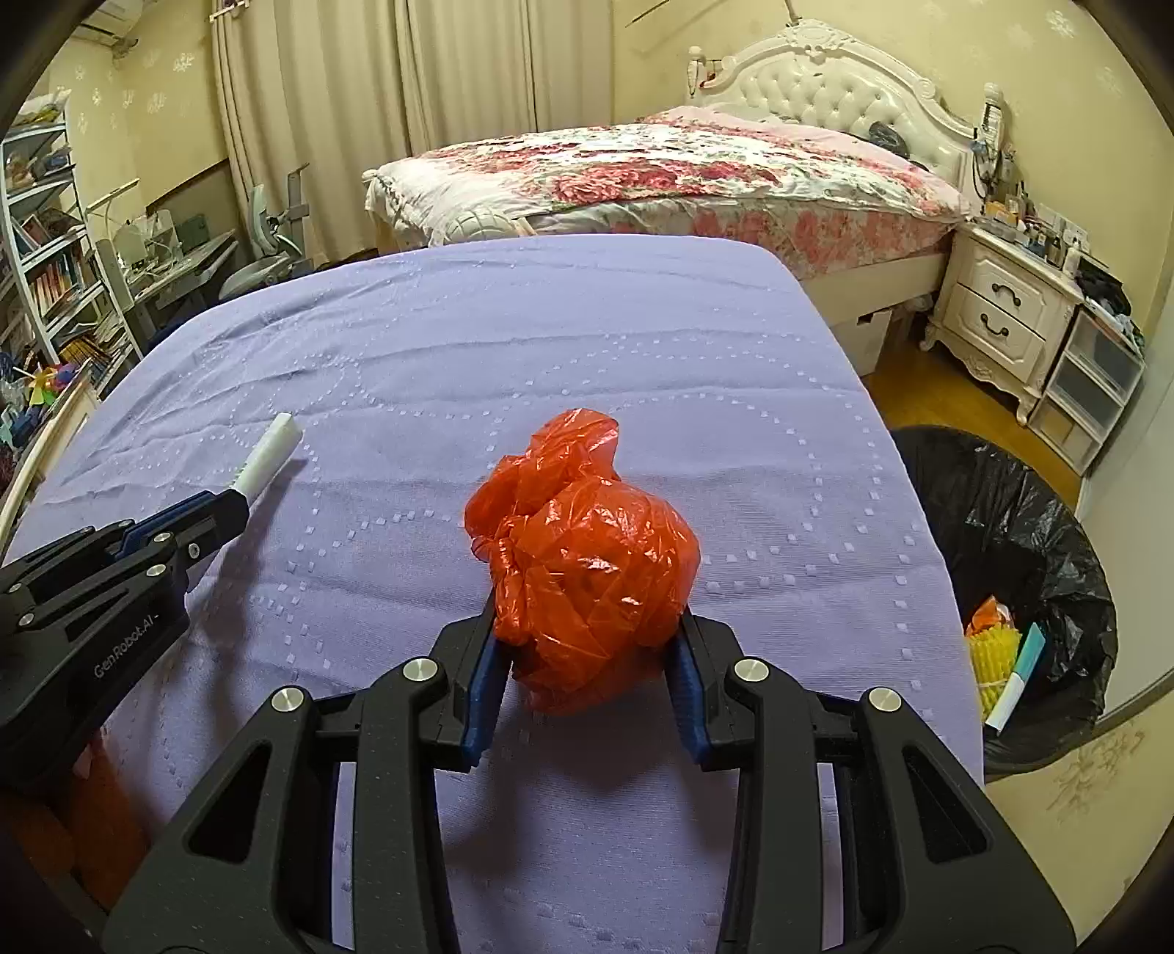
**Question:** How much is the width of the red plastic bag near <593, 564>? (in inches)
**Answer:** I'd estimate 1.7 inches.

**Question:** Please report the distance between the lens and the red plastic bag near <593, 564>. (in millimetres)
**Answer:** It's roughly 89 millimetres from the lens.

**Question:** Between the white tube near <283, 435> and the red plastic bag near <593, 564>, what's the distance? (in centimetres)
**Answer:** About 16.9 centimetres.

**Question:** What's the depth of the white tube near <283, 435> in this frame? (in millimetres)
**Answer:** Roughly 174 millimetres.

